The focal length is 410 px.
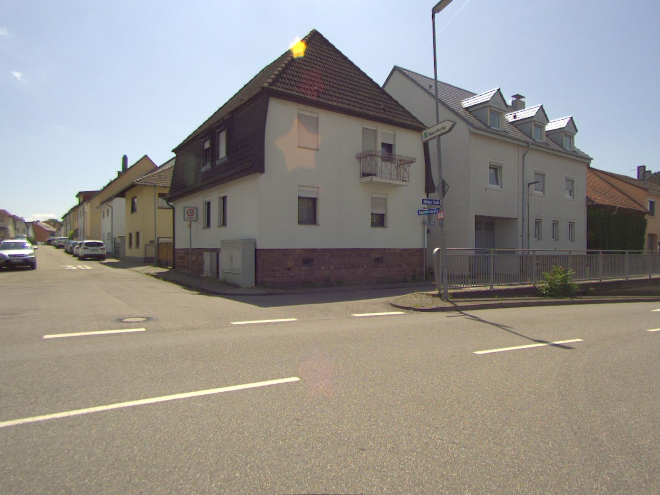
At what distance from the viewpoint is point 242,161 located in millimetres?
14398

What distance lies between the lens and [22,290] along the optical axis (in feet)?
41.2

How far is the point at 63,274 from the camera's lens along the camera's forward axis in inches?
697

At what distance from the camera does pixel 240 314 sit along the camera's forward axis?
8.80 metres

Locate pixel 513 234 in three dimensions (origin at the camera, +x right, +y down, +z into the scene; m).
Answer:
(11.08, -0.74, 24.70)

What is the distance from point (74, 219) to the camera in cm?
6868

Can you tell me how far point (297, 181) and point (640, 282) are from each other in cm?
1752

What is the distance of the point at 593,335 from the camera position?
25.5 feet

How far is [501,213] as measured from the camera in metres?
23.9

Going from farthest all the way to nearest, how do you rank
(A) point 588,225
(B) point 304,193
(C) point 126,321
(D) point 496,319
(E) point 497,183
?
(A) point 588,225
(E) point 497,183
(B) point 304,193
(D) point 496,319
(C) point 126,321

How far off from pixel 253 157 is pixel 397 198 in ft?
24.1

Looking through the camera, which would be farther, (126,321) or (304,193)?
(304,193)

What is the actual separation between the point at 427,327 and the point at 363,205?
33.4ft

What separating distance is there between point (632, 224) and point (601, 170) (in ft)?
21.9

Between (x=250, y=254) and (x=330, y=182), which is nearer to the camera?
(x=250, y=254)

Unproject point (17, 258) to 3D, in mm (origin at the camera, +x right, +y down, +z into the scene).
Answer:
(-17296, 590, 22214)

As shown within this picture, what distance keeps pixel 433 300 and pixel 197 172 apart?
1301cm

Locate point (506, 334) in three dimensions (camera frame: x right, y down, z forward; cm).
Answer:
(324, 153, 749)

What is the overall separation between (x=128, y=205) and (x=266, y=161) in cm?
2306

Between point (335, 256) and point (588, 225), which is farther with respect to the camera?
point (588, 225)

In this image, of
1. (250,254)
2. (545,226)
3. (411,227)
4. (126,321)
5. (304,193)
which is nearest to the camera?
(126,321)

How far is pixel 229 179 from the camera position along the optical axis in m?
16.4

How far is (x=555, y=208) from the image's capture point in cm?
2742
